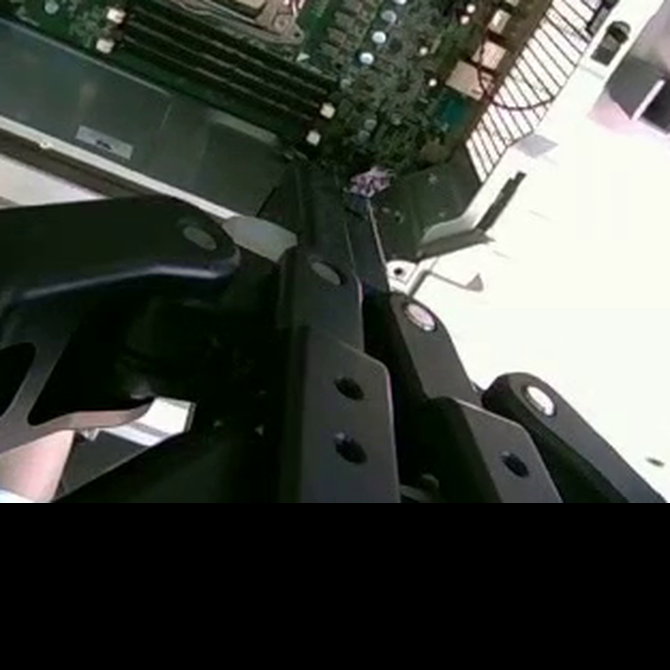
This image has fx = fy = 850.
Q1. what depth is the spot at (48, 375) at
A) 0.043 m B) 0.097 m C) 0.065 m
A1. B) 0.097 m

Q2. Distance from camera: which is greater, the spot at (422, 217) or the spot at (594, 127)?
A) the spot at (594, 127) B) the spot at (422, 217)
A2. A) the spot at (594, 127)

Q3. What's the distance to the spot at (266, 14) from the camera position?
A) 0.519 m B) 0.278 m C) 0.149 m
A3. A) 0.519 m

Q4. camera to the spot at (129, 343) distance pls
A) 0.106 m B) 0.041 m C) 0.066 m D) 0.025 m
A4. A) 0.106 m

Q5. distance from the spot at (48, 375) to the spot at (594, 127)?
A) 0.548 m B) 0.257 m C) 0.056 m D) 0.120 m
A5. A) 0.548 m

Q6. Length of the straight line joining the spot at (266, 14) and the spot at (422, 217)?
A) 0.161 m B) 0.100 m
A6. A) 0.161 m

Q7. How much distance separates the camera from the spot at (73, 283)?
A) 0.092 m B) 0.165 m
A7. A) 0.092 m

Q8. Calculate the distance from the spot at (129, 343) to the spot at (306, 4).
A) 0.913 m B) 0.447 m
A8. B) 0.447 m

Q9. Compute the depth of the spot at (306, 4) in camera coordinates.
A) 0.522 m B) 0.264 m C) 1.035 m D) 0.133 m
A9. A) 0.522 m

